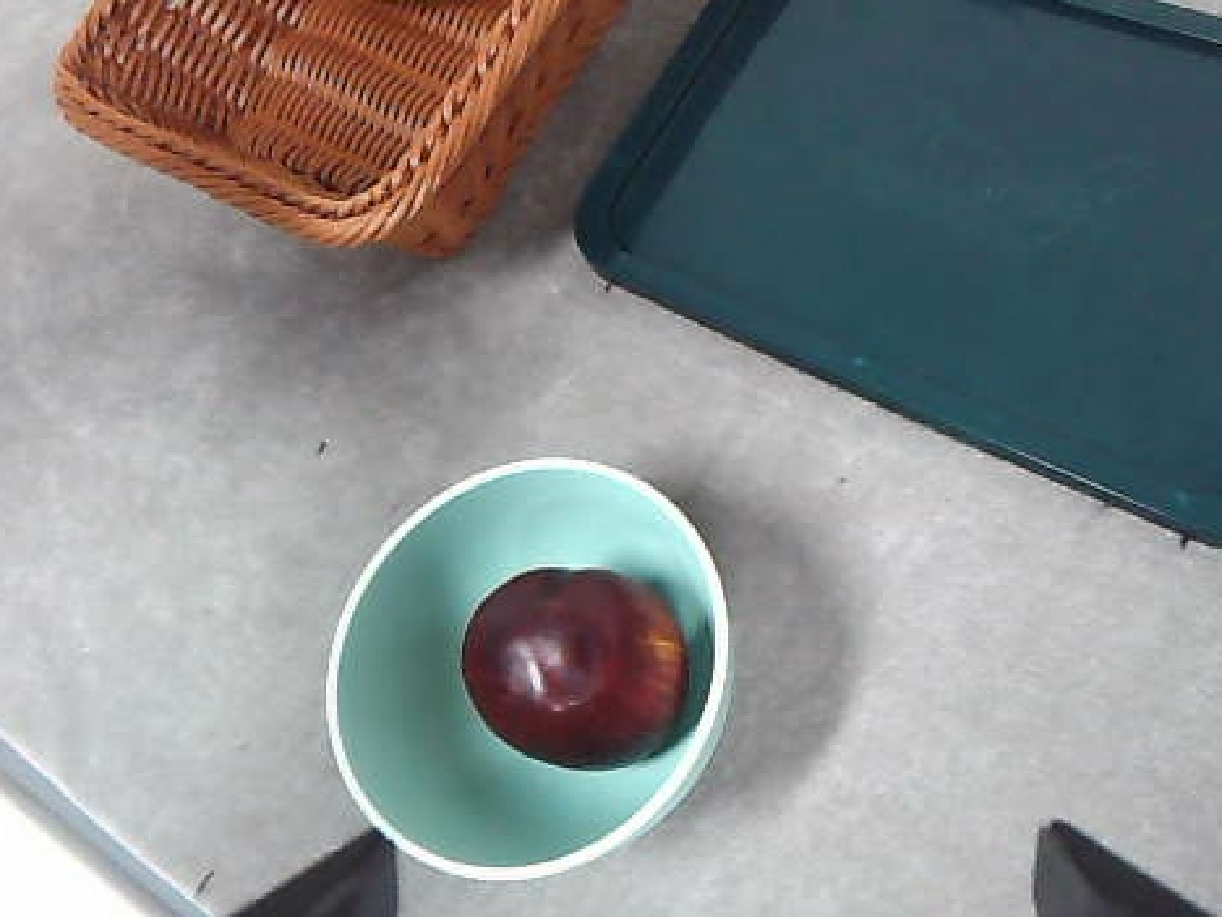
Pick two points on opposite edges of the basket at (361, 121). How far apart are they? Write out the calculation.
Real span ≈ 18.3 cm
Edge pixels: (61, 107), (552, 107)
Apparent span = 552 - 61 = 491 px
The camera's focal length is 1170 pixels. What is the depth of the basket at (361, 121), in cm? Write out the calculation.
Distance = focal length · real span / apparent span = 1170 · 18.3 / 491 = 43.6 cm
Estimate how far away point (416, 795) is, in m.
0.354
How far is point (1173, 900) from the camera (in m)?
0.102
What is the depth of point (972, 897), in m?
0.326
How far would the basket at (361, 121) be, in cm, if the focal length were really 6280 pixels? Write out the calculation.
Distance = focal length · real span / apparent span = 6280 · 18.3 / 491 = 234.1 cm
